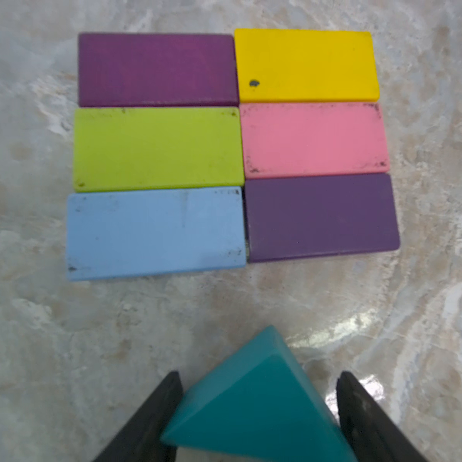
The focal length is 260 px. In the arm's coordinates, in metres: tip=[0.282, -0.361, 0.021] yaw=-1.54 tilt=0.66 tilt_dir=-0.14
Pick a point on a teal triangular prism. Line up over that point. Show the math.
Teal triangular prism: at (257, 408)
Where the gripper would land: (261, 381)
Offset right in the picture: about -0.004 m
Offset up in the picture: about 0.001 m
Picture right, in the arm's axes = (cos(yaw), sin(yaw)) = (cos(-1.54), sin(-1.54)) = (0.031, -1.000)
Picture up, in the arm's axes = (-sin(yaw), cos(yaw)) = (1.000, 0.031)
Move = offset right * picture right + offset up * picture up = -0.004 * (0.031, -1.000) + 0.001 * (1.000, 0.031) = (0.001, 0.004) m
New position = tip + move = (0.282, -0.361) + (0.001, 0.004) = (0.283, -0.357) m
Length of the move = sqrt(0.001^2 + 0.004^2) = 0.004 m
Already lined up (within 0.02 m)? 0.004 < 0.02, so yes
